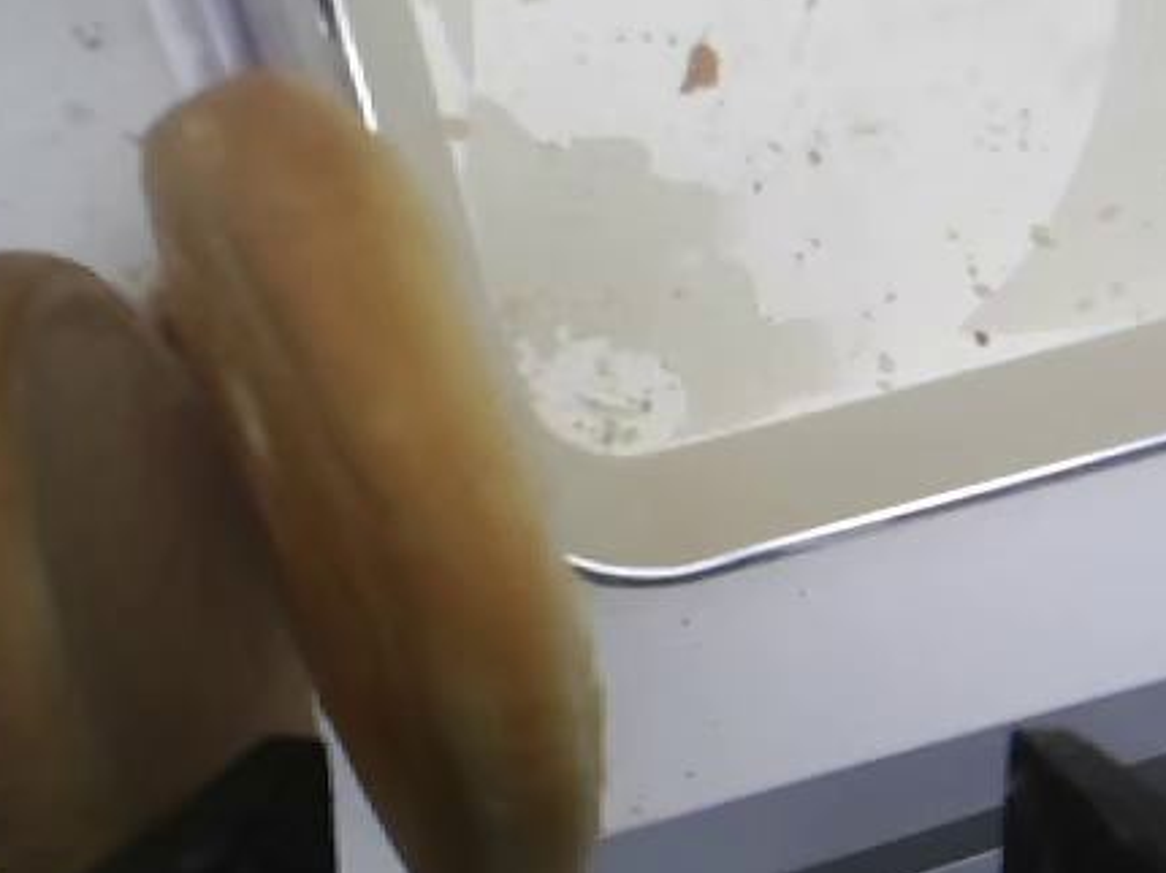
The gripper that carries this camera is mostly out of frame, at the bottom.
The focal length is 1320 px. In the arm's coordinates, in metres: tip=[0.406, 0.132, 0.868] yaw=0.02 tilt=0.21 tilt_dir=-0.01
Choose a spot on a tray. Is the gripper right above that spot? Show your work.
Tray: at (988, 451)
Where the gripper would land: (547, 515)
Error right in the image ~ 0.065 m
Error up in the image ~ 0.007 m
Image right, in the arm's axes = (cos(yaw), sin(yaw)) = (cos(0.02), sin(0.02)) = (1.000, 0.020)
Image up, in the arm's axes = (-sin(yaw), cos(yaw)) = (-0.020, 1.000)
Move = error right * image right + error up * image up = 0.065 * (1.000, 0.020) + 0.007 * (-0.020, 1.000) = (0.065, 0.008) m
Goal = tip + move = (0.406, 0.132) + (0.065, 0.008) = (0.471, 0.140) m
Distance to move = sqrt(0.065**2 + 0.008**2) = 0.065 m
Lined up (within 0.02 m)? 0.065 >= 0.02, so no
